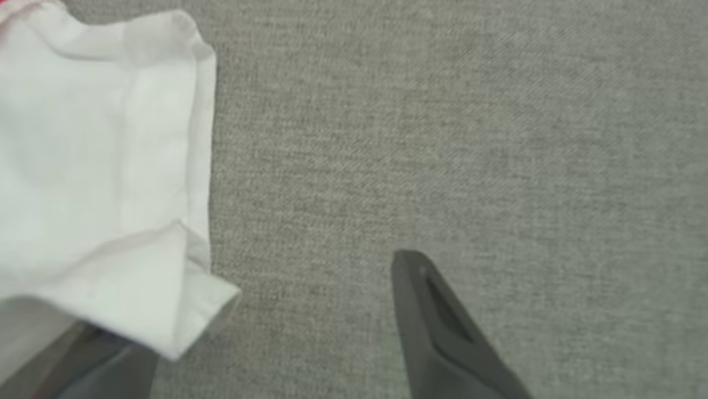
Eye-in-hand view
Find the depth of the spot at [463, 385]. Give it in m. roughly 0.079 meters
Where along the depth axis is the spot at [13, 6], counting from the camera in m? roughly 0.136 meters
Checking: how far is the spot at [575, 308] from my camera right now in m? roughly 0.132 meters
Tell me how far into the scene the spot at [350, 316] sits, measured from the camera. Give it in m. roughly 0.125 meters
